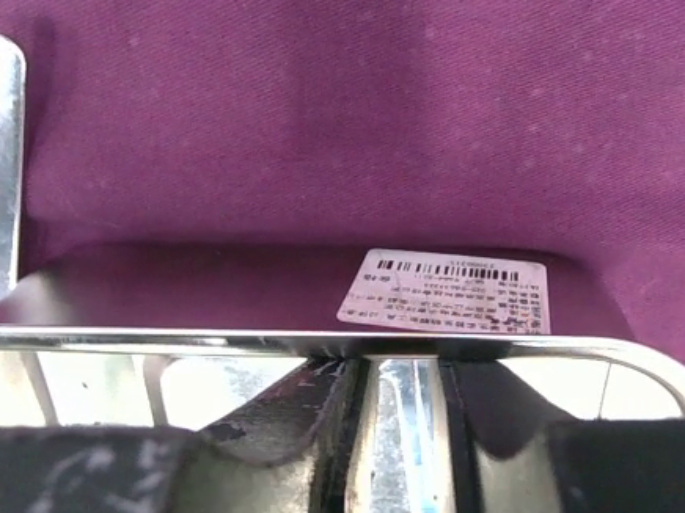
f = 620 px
Which way should I jog the tool to line it up with the purple cloth at (629, 61), left or right?
1: left
2: right
2: right
Along the approach axis only, how far from the fingertips to the purple cloth at (629, 61)?
1: 1.3 cm
2: 2.4 cm
2: 2.4 cm
